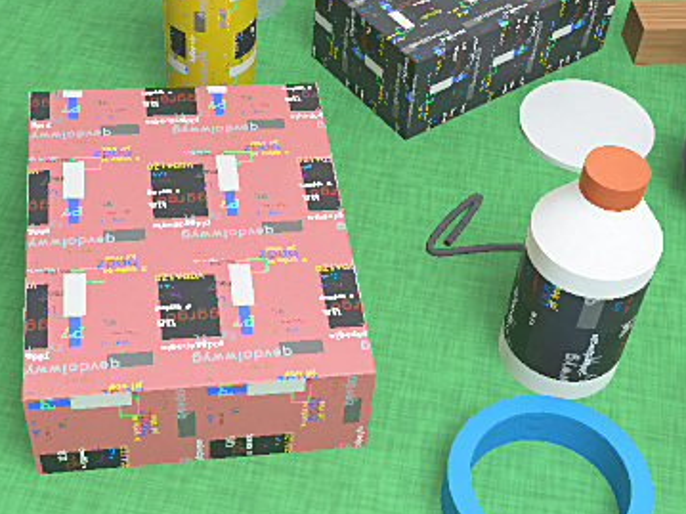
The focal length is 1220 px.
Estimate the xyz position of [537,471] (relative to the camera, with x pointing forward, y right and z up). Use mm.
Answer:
(590, 95, -105)

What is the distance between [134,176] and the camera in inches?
24.53

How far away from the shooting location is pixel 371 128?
0.753m

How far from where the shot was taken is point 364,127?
2.472 ft

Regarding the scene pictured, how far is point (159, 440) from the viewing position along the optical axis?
1.848 ft

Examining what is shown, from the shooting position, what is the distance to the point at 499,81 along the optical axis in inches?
30.33

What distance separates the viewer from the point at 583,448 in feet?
1.946

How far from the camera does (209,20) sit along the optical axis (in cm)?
68.0

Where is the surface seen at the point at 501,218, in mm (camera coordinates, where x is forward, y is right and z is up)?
(708, 92, 22)

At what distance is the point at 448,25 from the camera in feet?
2.392

